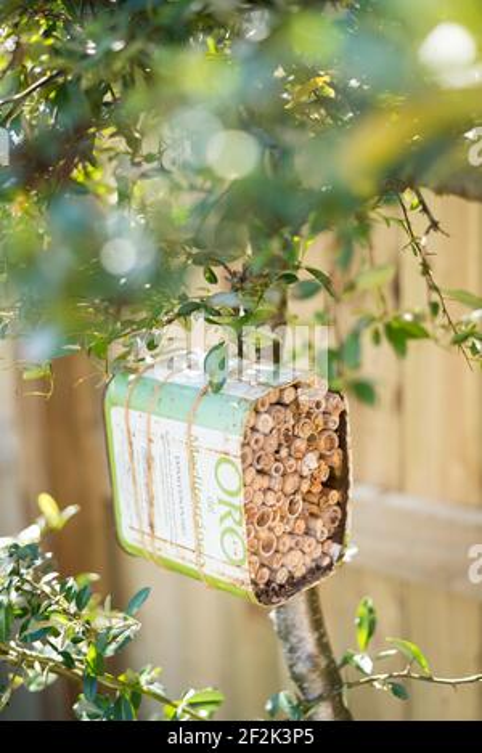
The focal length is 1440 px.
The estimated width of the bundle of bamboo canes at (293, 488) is 8.2 cm.
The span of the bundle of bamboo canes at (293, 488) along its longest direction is 18.1 cm.
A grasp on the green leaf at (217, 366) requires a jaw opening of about 1.7 cm.
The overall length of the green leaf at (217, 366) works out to 3.7 cm.
